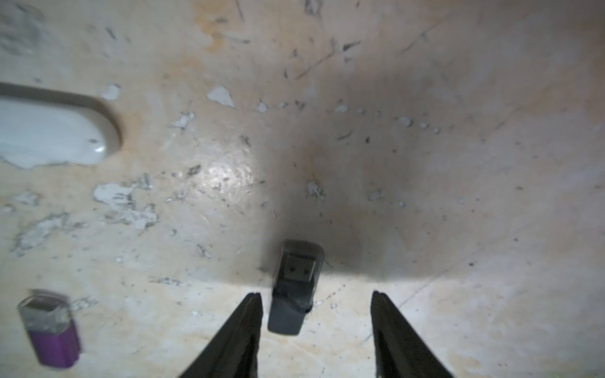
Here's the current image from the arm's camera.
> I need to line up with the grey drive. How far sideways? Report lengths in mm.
left 7
